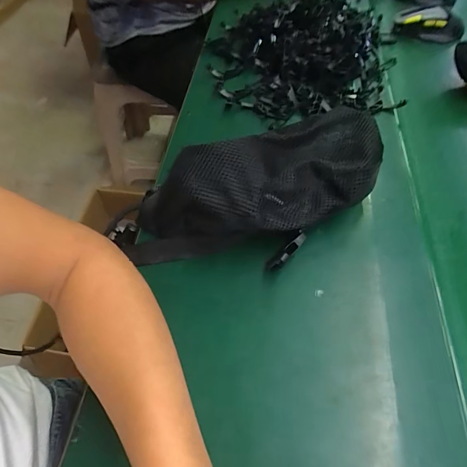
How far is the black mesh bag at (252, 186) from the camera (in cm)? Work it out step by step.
Edge pixels: (137, 218), (382, 155)
Actual size ≈ 25.1 cm
Size in the image = sqrt((382 - 137)^2 + (218 - 155)^2) = 253 px
Focal length ≈ 340 px
Depth = focal length * actual size / size in the image = 340 * 25.1 / 253 = 33.7 cm
